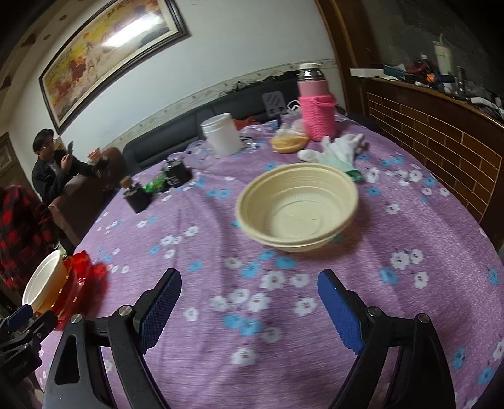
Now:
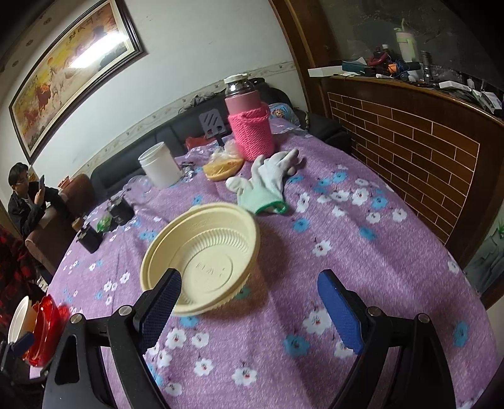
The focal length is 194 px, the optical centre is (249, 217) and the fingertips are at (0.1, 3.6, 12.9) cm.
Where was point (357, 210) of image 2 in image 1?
[414, 185]
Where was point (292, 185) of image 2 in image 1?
[362, 161]
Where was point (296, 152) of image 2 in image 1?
[362, 136]
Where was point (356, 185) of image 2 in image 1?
[412, 167]
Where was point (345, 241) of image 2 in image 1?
[410, 203]
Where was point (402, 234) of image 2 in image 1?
[447, 205]
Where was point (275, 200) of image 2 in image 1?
[353, 169]
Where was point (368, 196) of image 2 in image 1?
[421, 176]
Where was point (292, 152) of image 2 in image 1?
[360, 135]
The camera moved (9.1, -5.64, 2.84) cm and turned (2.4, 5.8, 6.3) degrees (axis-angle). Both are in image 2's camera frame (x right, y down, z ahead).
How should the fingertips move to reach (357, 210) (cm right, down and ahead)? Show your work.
Match in image 1: (414, 185)
Lens distortion: too large to triangulate
Depth: about 20.4 cm
Right of the camera: about 12.8 cm
Down from the camera: about -0.8 cm
From the fingertips = (right, down, depth) - fingertips = (12.8, -0.8, 20.4) - (0.1, 3.6, 12.9) = (12.7, -4.4, 7.5) cm
If I closed now, would that point be between the fingertips? no
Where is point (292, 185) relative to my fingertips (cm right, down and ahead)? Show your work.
Match in image 1: (362, 161)
Lens distortion: too large to triangulate
Depth: about 27.6 cm
Right of the camera: about 6.4 cm
Down from the camera: about -4.7 cm
From the fingertips = (right, down, depth) - fingertips = (6.4, -4.7, 27.6) - (0.1, 3.6, 12.9) = (6.3, -8.3, 14.7) cm
If I closed now, would that point be between the fingertips? no
